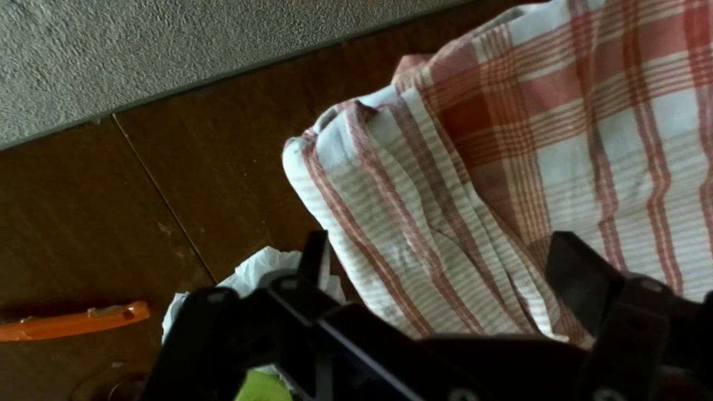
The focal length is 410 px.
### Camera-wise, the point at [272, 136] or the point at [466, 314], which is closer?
the point at [272, 136]

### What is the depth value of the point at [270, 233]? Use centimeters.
26.1 cm

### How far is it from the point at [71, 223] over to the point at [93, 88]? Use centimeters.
83.3 cm

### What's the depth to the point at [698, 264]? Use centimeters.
26.5 cm

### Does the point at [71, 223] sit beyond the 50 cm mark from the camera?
nope

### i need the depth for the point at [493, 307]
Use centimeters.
27.8 cm

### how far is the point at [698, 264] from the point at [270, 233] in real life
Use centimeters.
27.7 cm

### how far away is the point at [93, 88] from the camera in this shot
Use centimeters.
91.3 cm

